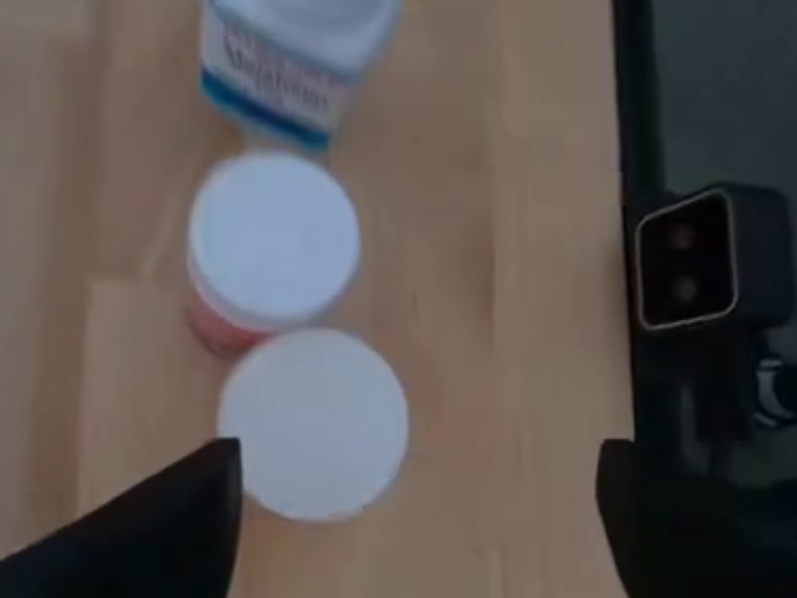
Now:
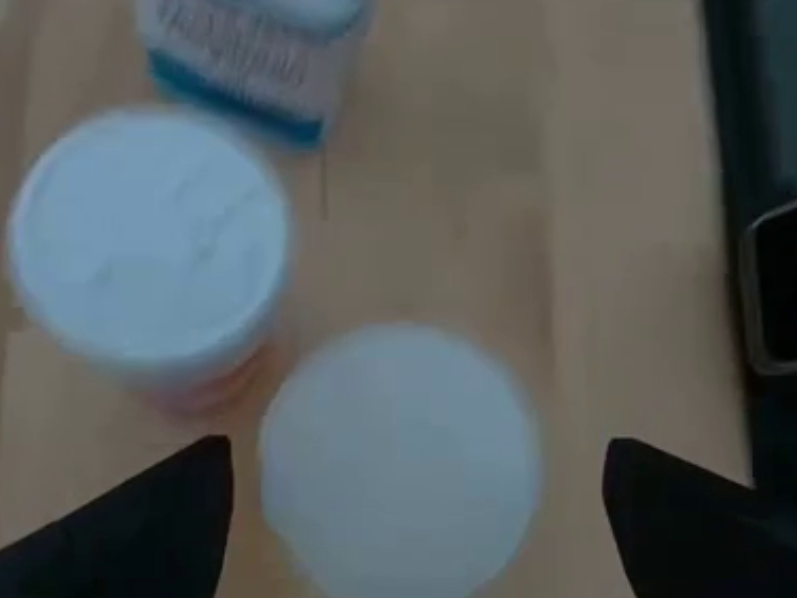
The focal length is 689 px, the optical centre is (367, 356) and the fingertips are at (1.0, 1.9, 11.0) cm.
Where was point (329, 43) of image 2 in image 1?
[350, 81]
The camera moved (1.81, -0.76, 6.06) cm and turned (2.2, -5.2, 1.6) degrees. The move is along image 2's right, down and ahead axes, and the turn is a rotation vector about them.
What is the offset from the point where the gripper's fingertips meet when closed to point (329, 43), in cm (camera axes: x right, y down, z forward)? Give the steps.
Match in image 1: (350, 81)
Lens distortion: small
Corrected for the turn = (350, 81) rotated by (-2.2, 5.2, -1.6) degrees = (405, 111)
Shift in x = 405 - 329 = 76 px
Pixels from centre = 405 - 367 = 38 px
Depth = (focal length * move right - pixels from centre * move ahead) / shift = (689 * 1.81 - 38 * 6.06) / 76 = (1247.09 - 230.28) / 76 = 1016.81 / 76 = 13.4 cm
Right of the camera = (x - centre x) * depth / focal length = (329 - 367) * 13.4 / 689 = -0.7 cm
Down from the camera = (y - centre y) * depth / focal length = (43 - 356) * 13.4 / 689 = -6.1 cm
From the fingertips = (right, down, depth) - fingertips = (-0.7, -6.1, 13.4) - (1.0, 1.9, 11.0) = (-1.7, -8.0, 2.4) cm
Between the fingers? no
